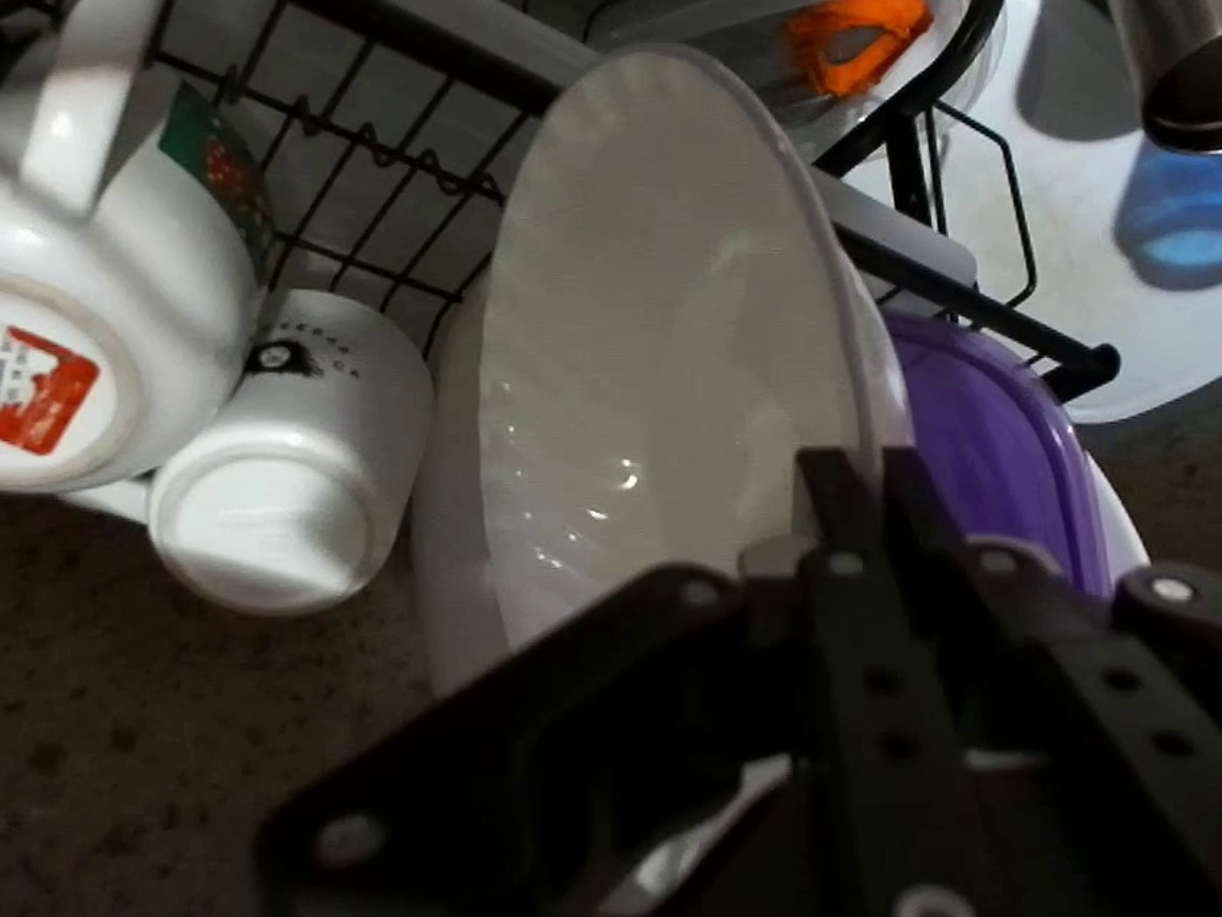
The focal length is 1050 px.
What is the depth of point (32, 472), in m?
0.288
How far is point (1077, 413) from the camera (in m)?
0.788
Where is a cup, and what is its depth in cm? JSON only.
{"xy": [282, 490], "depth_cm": 33.9}
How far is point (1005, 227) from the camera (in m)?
0.622
